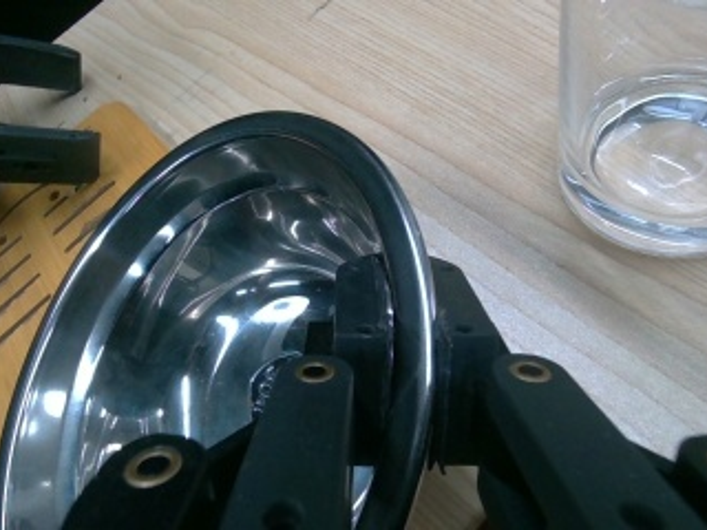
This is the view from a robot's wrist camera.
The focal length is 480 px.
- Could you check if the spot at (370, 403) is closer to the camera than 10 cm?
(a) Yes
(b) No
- (a) Yes
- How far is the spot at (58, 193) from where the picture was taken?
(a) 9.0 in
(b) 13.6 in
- (a) 9.0 in
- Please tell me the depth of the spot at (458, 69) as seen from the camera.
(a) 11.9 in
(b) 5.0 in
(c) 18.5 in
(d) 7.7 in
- (d) 7.7 in
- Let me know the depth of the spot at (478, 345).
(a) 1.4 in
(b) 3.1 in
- (b) 3.1 in
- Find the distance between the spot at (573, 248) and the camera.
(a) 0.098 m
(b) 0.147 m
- (b) 0.147 m
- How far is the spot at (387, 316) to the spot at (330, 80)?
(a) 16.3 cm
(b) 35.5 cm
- (a) 16.3 cm
